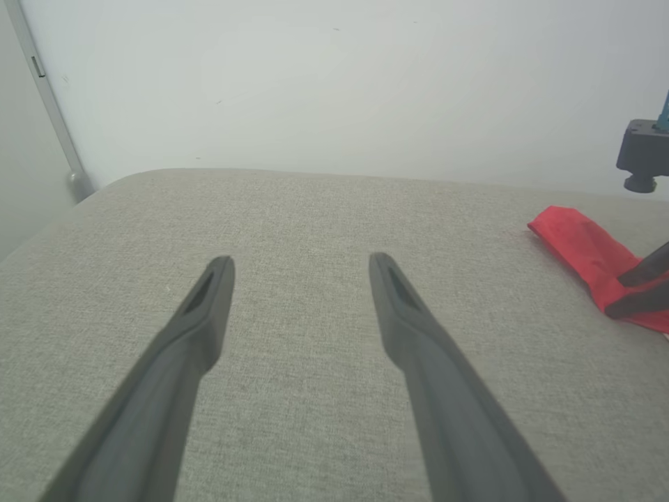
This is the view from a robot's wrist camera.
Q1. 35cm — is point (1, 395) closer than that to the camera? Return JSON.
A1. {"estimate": true}

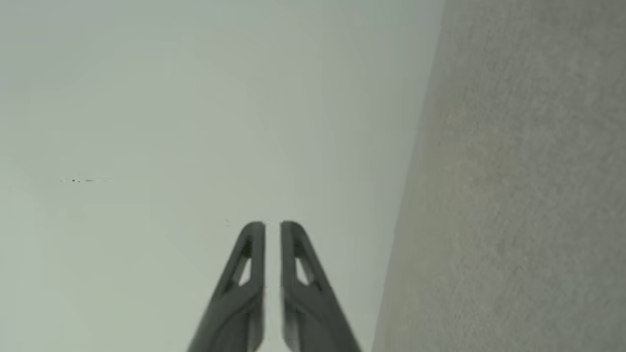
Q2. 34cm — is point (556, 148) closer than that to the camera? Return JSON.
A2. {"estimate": true}

